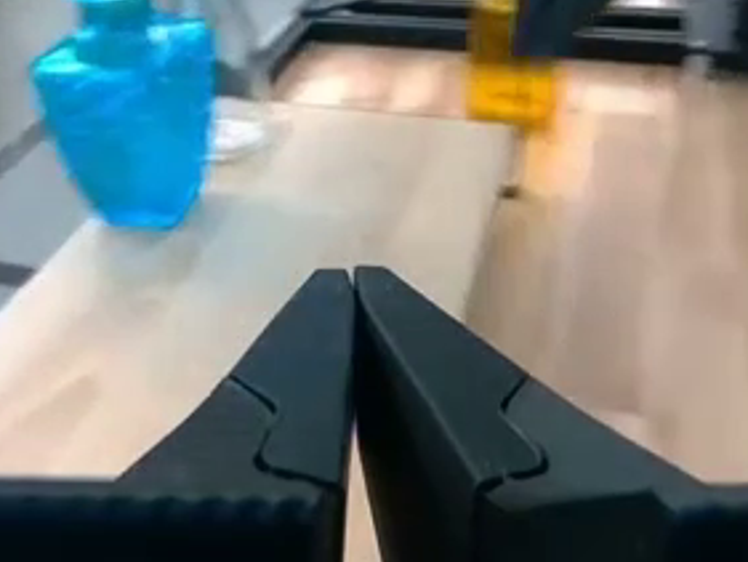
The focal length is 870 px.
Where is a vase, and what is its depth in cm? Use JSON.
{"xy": [123, 81], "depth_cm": 38.7}
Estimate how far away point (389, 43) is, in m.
0.732
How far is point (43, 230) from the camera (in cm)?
207.9
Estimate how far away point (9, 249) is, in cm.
201.8
